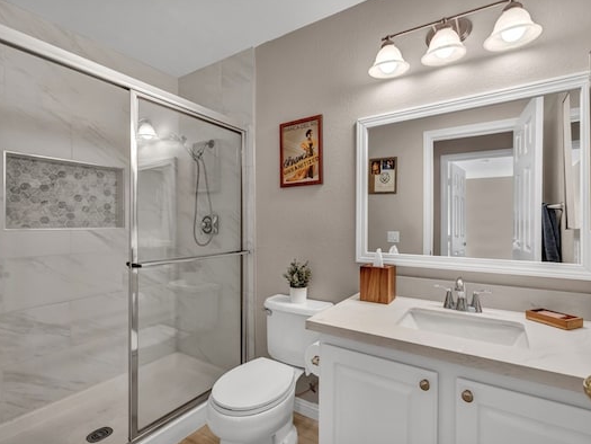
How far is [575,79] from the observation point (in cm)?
114

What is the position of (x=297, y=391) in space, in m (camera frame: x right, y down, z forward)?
(0.02, 1.07, 1.93)

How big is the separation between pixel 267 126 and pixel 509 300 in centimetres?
169

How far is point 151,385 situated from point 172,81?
88.3 inches

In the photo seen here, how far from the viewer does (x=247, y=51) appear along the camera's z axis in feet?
7.15

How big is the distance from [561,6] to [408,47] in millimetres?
607

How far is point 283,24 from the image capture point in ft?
6.22

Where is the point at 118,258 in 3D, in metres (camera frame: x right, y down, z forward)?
(-1.21, 0.25, 2.19)

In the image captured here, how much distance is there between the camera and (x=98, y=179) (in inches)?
84.6

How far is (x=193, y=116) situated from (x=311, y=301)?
4.34 ft

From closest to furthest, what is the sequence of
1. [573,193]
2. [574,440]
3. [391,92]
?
[574,440] < [573,193] < [391,92]

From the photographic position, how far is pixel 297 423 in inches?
71.6

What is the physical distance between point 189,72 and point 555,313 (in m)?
2.79

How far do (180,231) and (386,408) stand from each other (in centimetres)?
145

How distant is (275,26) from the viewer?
1.92m

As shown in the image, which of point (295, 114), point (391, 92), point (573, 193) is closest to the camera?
point (573, 193)

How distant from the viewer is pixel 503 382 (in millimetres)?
850

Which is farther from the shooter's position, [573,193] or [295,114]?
[295,114]

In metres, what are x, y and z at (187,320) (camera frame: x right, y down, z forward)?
(-0.71, 0.66, 2.08)

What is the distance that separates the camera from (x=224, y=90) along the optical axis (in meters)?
2.32

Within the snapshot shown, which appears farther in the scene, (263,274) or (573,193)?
(263,274)

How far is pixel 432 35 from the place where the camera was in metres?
1.47

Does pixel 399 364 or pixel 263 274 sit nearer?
pixel 399 364
